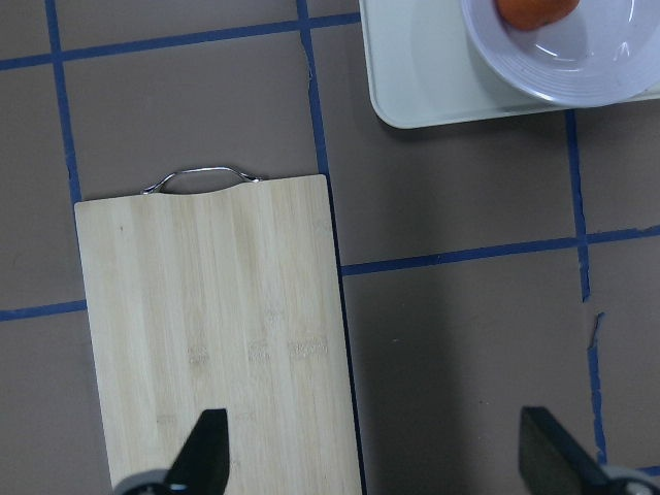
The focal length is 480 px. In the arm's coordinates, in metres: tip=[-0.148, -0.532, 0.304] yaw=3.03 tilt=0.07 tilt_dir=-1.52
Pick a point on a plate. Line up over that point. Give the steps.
Plate: pixel (594, 57)
Going straight down, the gripper lands at: (349, 295)
Gap right in the picture ≈ 0.236 m
Gap up in the picture ≈ 0.226 m
Picture right, in the arm's axes = (cos(yaw), sin(yaw)) = (cos(3.03), sin(3.03)) = (-0.994, 0.111)
Picture up, in the arm's axes = (-sin(yaw), cos(yaw)) = (-0.111, -0.994)
Move = gap right · picture right + gap up · picture up = 0.236 · (-0.994, 0.111) + 0.226 · (-0.111, -0.994) = (-0.260, -0.198) m
Goal = tip + move = (-0.148, -0.532) + (-0.260, -0.198) = (-0.408, -0.730) m
Distance to move = √((-0.260)² + (-0.198)²) = 0.327 m
Lined up to begin with (within 0.02 m)? 0.327 ≥ 0.02, so no
